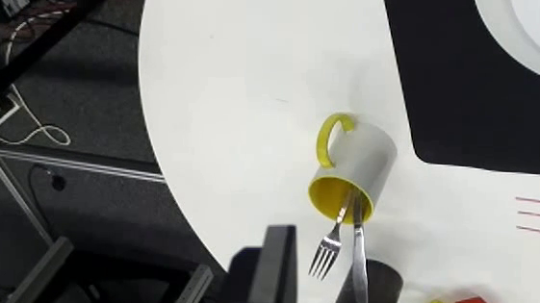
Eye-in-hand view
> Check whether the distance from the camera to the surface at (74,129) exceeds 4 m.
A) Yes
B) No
B) No
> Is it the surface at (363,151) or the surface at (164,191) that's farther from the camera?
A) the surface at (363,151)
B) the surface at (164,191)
B) the surface at (164,191)
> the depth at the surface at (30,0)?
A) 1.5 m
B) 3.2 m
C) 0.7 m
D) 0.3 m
A) 1.5 m
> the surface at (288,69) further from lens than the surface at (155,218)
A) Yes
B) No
B) No
